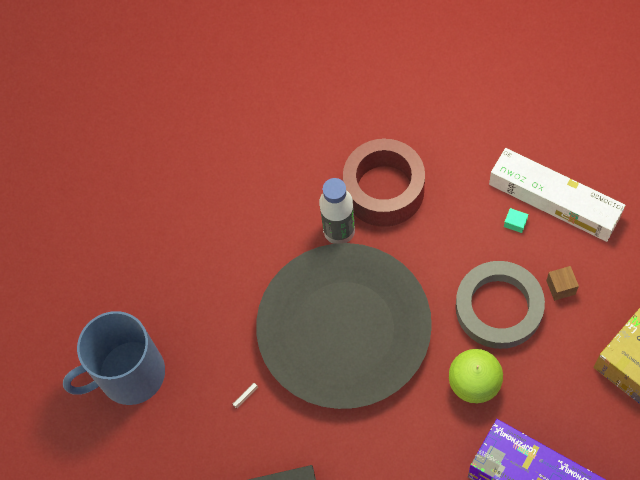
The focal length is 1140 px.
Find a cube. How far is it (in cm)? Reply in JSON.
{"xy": [562, 283], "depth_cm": 149.2}
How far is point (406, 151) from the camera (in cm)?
156.6
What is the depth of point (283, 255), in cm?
156.7
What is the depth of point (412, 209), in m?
1.559
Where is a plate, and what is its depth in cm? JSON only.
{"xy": [343, 325], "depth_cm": 151.6}
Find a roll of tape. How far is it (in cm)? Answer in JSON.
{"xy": [508, 276], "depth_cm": 151.0}
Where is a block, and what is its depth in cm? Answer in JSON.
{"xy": [516, 220], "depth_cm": 154.7}
